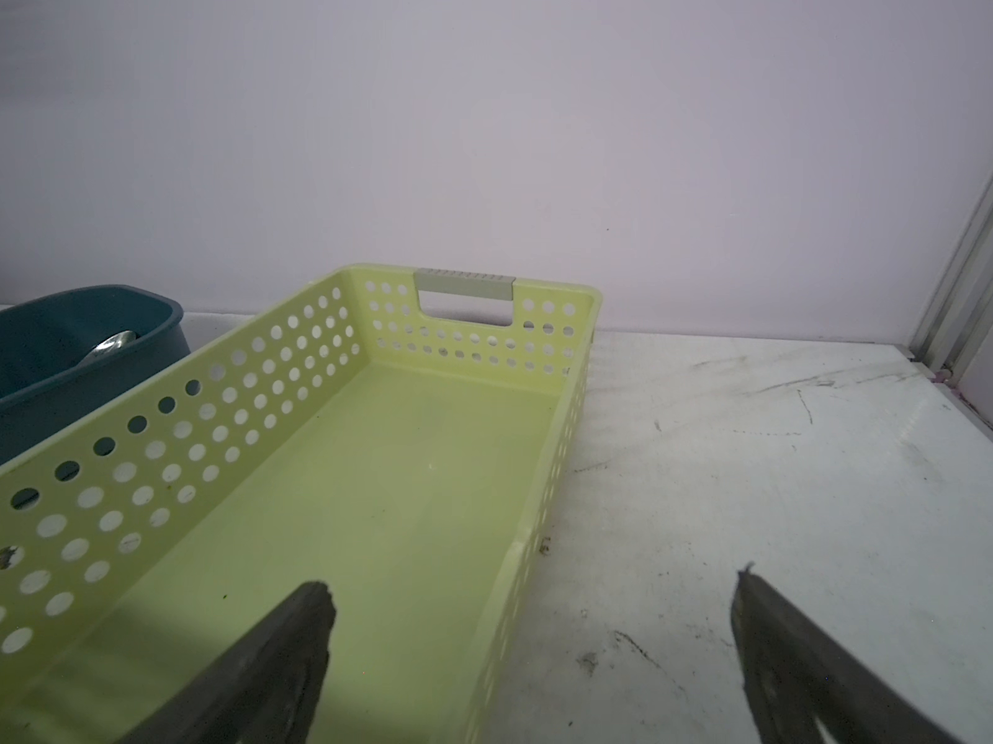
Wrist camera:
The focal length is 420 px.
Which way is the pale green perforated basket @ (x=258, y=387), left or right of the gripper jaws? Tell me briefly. Left for the pale green perforated basket @ (x=258, y=387).
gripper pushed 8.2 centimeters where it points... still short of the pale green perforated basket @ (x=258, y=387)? Yes.
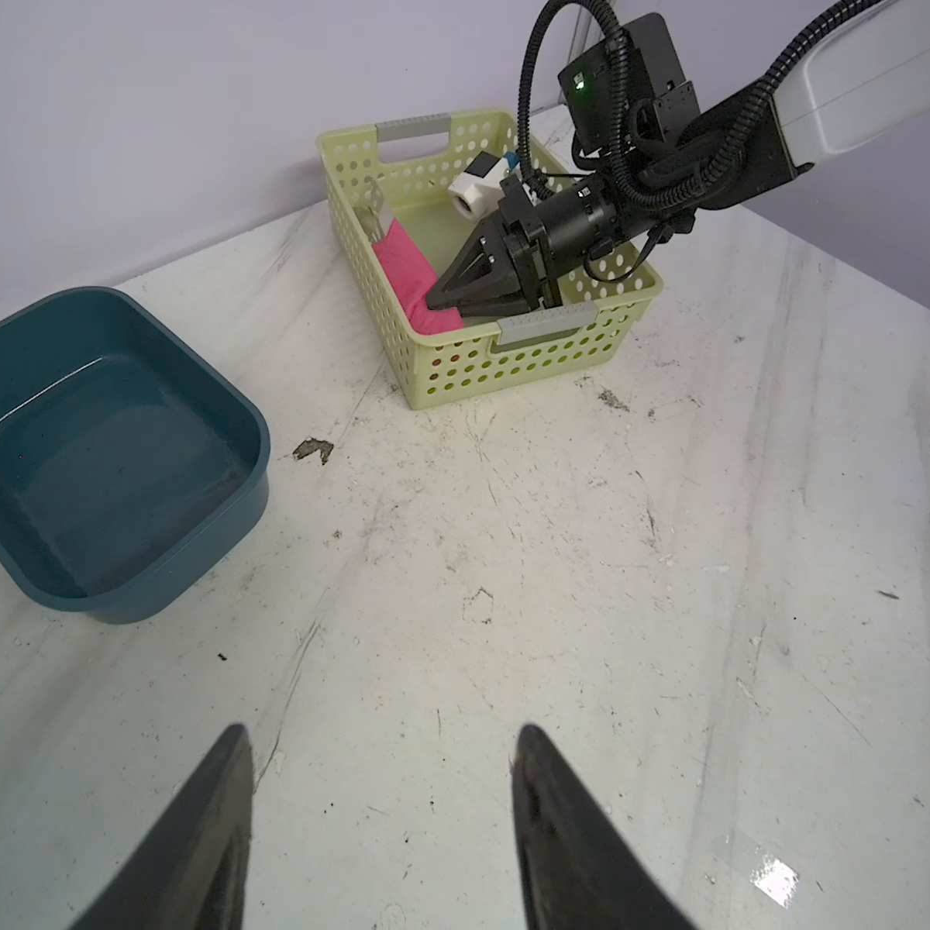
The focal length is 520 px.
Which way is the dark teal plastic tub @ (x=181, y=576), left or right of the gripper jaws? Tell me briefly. Left for the dark teal plastic tub @ (x=181, y=576).
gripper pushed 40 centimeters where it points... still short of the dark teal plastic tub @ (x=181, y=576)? No.
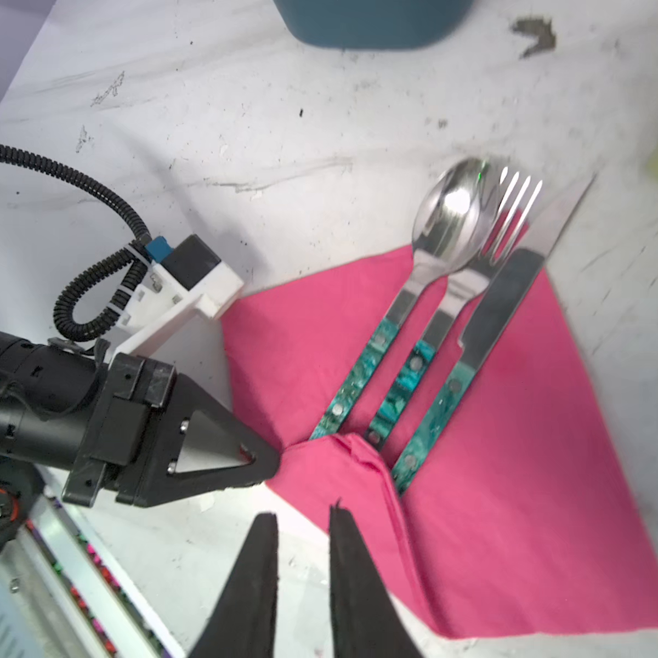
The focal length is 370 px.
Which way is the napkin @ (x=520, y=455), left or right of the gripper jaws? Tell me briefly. Right for the napkin @ (x=520, y=455).
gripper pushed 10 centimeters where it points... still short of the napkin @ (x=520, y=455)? No.
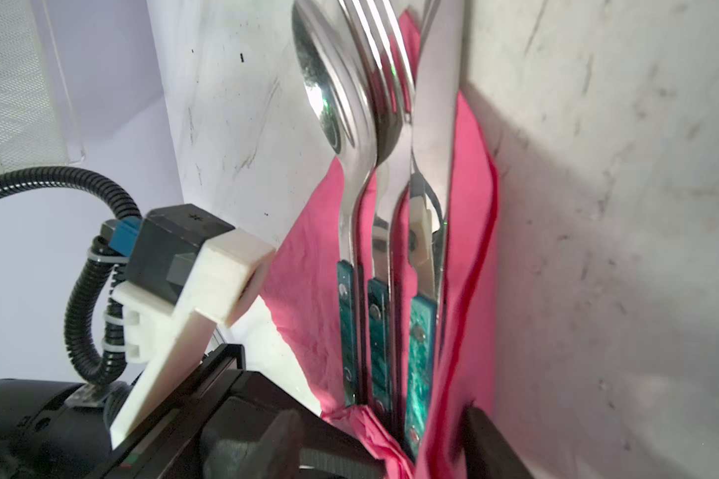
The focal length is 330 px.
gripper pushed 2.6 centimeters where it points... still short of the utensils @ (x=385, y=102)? Yes.
